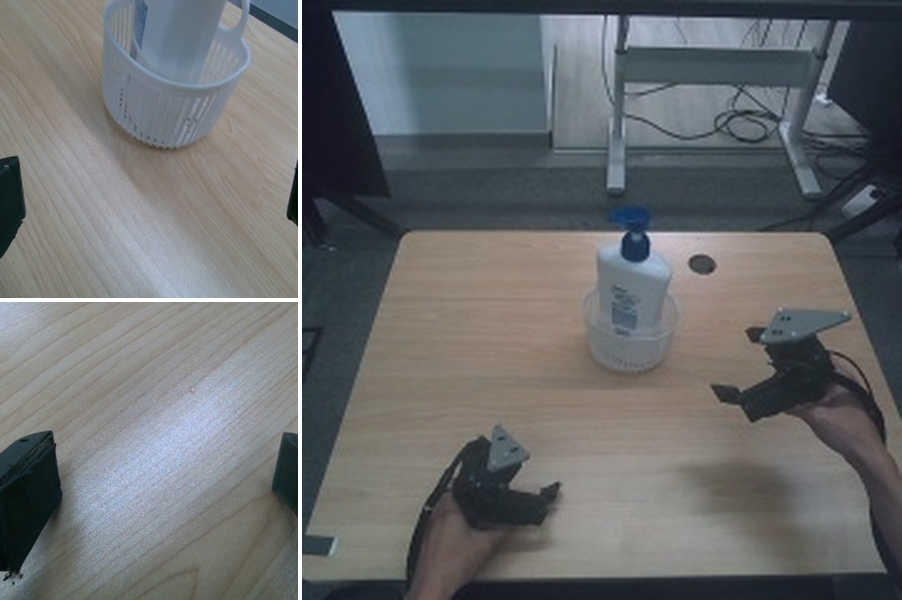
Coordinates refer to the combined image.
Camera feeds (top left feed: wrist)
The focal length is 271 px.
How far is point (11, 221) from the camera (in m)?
0.08
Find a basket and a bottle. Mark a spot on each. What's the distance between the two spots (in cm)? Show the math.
Basket: pixel (175, 93), depth: about 19.1 cm
Bottle: pixel (179, 31), depth: about 17.6 cm
Difference across the image: about 3.8 cm
Depth difference = 19.1 - 17.6 = 1.5 cm
Straight-line distance = sqrt(difference across the image^2 + depth difference^2) = sqrt(3.8^2 + 1.5^2) = 4.1 cm
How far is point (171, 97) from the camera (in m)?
0.20
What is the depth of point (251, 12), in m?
1.59
